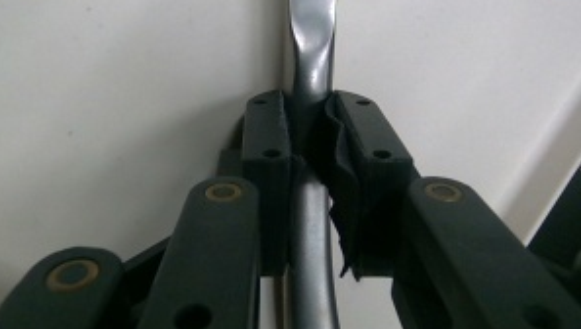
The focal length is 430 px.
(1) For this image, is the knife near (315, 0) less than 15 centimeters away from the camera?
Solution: yes
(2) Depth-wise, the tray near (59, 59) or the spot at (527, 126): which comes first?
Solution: The tray near (59, 59), it seems.
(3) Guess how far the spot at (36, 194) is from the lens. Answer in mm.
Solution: Around 85 millimeters.
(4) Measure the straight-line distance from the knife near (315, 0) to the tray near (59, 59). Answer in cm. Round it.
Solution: That's roughly 6 centimeters.
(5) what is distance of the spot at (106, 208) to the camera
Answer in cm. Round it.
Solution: 9 centimeters.
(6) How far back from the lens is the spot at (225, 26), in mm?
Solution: It's roughly 96 millimeters from the lens.
